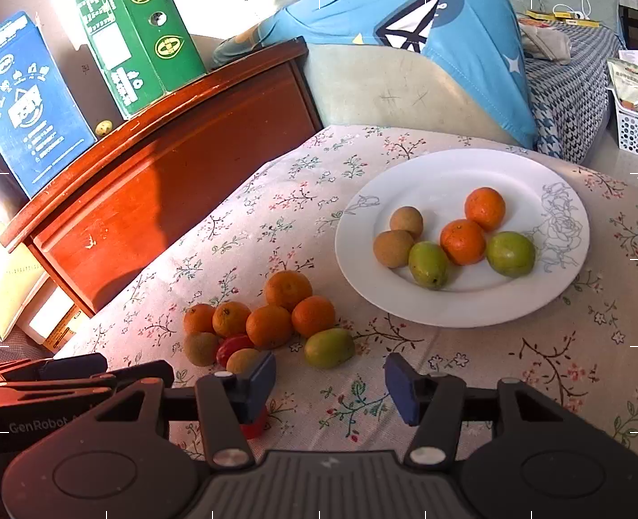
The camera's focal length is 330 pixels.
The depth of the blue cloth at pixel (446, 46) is 0.28 metres.
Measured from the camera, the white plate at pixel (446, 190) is 0.28 metres away.
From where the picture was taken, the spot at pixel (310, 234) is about 0.31 metres away.
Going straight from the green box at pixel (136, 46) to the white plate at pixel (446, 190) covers 0.37 metres.
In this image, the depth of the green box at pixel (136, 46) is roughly 0.29 metres.
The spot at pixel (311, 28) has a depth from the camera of 0.39 metres.
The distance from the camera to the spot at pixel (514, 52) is 0.25 metres.
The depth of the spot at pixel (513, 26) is 0.23 metres.
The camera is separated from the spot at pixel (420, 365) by 0.18 metres.
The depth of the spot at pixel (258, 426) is 0.18 metres.
